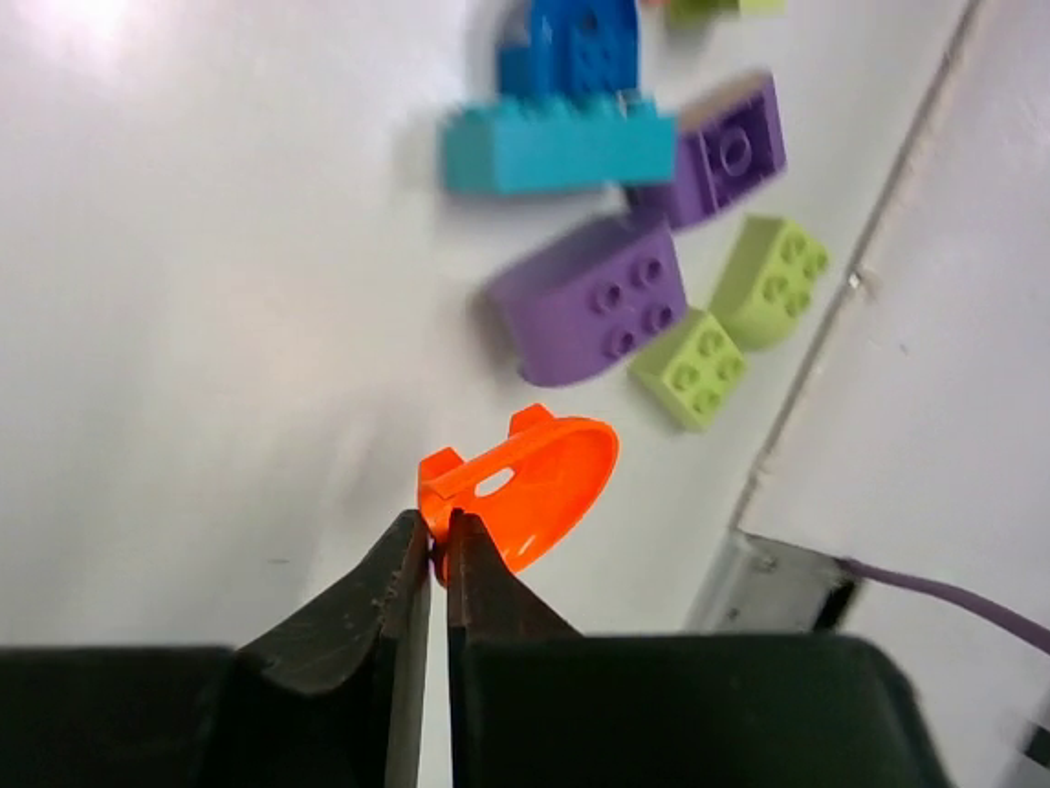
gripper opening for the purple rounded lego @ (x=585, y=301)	6 cm
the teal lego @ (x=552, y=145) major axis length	7 cm
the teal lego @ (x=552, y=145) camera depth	20 cm
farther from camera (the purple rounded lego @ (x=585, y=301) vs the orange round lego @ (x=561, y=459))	the purple rounded lego
